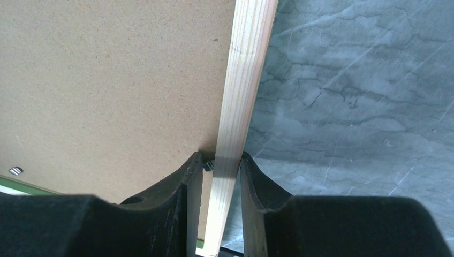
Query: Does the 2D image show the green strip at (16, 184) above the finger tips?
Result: No.
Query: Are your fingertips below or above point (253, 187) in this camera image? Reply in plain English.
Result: The fingertips appear above point (253, 187) in the camera image.
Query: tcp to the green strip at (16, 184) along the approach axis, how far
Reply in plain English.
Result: 3 centimeters in the pointing direction.
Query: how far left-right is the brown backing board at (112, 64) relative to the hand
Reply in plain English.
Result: Estimate: 6 centimeters left.
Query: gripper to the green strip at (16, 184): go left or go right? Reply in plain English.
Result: Looks like left.
